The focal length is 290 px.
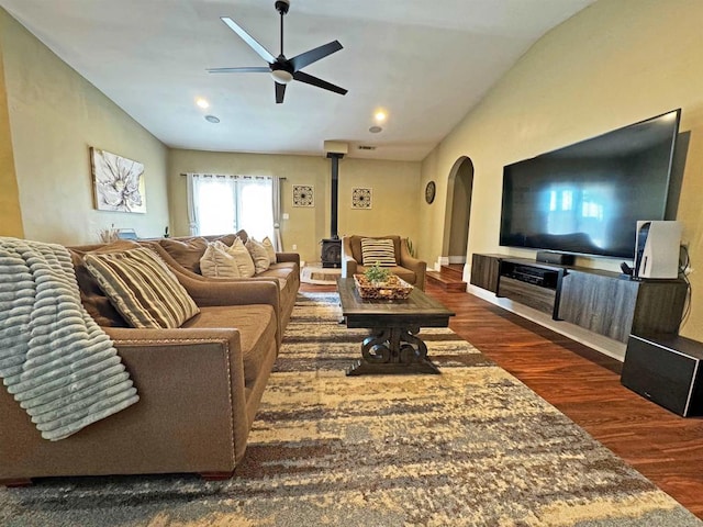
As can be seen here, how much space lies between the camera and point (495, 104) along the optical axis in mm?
3963

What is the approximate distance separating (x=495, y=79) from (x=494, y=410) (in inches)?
164

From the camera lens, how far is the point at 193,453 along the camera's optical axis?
106cm

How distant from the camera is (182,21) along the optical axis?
9.37 feet

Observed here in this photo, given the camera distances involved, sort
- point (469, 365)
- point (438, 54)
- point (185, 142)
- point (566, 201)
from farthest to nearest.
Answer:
point (185, 142), point (438, 54), point (566, 201), point (469, 365)

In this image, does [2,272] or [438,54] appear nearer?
[2,272]

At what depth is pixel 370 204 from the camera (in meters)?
6.76

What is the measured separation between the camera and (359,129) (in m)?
5.18

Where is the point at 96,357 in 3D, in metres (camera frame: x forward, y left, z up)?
(0.92, 0.82, -0.30)

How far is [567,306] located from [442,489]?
2013mm

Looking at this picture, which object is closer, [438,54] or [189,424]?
[189,424]

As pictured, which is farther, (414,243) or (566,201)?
(414,243)

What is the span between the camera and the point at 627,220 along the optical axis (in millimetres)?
2172

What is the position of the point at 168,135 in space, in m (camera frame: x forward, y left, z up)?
(5.41, 3.43, 2.40)

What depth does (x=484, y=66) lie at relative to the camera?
11.9 ft

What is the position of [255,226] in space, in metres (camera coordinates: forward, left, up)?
(6.40, 2.14, 0.82)

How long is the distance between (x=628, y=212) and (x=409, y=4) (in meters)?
2.62

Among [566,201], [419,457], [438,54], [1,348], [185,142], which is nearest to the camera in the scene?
[1,348]

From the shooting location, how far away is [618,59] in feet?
7.79

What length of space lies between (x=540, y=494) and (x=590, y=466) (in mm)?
336

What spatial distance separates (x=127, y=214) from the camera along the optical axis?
4.51 metres

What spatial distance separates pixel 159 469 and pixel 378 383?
1.17 m

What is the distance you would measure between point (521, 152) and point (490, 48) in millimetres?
1232
